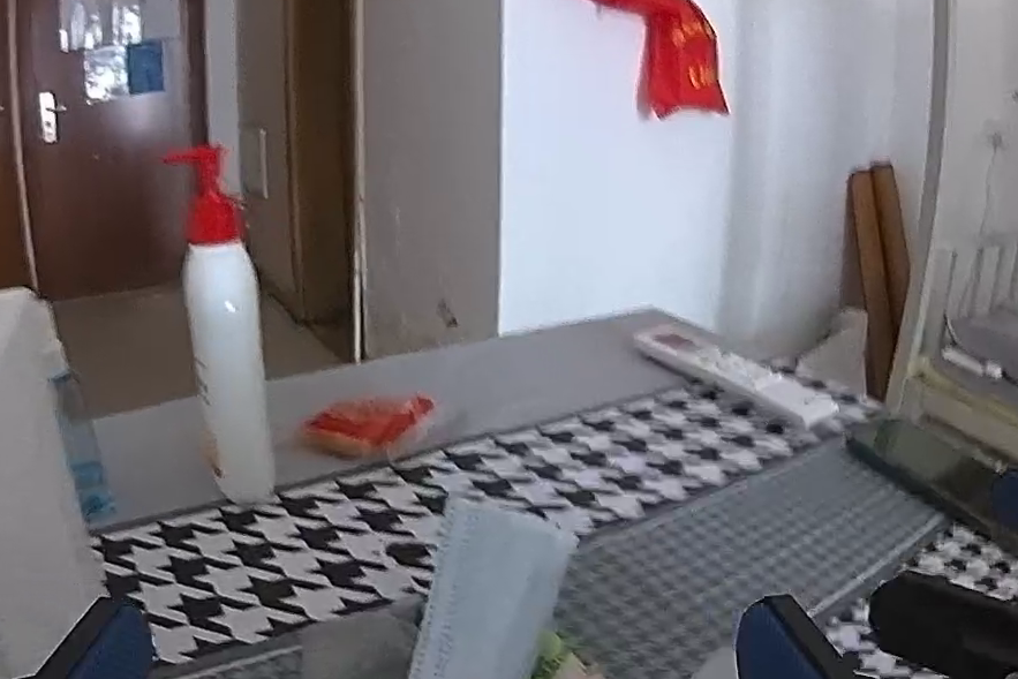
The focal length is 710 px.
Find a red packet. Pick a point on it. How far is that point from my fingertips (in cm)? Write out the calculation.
Where the fingertips would meet: pixel (440, 580), depth ≈ 13.1 cm
Red packet: pixel (369, 424), depth ≈ 43.8 cm
Ahead = object depth - fingertip depth = 43.8 - 13.1 = 30.7 cm
Right of the fingertips ≈ -4.5 cm
Down from the fingertips ≈ -1.7 cm
Straight-line distance = √(ahead² + right² + down²) = √(30.7² + (-4.5)² + (-1.7)²) = 31.1 cm
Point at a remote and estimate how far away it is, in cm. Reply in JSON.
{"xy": [738, 378], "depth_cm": 50.8}
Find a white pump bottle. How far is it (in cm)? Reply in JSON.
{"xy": [231, 378], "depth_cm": 36.1}
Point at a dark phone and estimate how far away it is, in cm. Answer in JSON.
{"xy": [934, 470], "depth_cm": 38.7}
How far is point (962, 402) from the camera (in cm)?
117.6
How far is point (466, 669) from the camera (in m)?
0.223
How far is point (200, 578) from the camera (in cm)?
33.1
